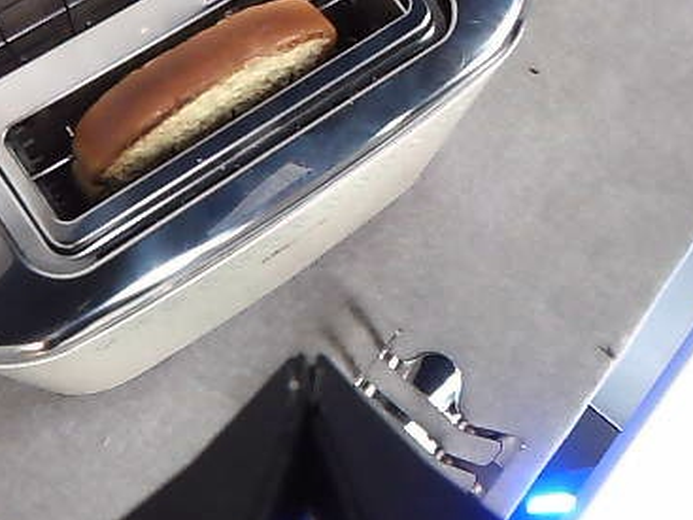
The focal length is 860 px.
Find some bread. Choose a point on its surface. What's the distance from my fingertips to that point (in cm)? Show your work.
Where the fingertips would meet: pixel (306, 384), depth ≈ 13.3 cm
Bread: pixel (236, 63), depth ≈ 26.5 cm
Ahead = object depth − fingertip depth = 26.5 − 13.3 = 13.2 cm
Right of the fingertips ≈ -2.2 cm
Down from the fingertips ≈ -7.3 cm
Total distance = √(ahead² + right² + down²) = √(13.2² + (-2.2)² + (-7.3)²) = 15.2 cm
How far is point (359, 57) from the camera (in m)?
0.289
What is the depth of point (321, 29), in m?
0.279
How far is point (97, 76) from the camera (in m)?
0.282
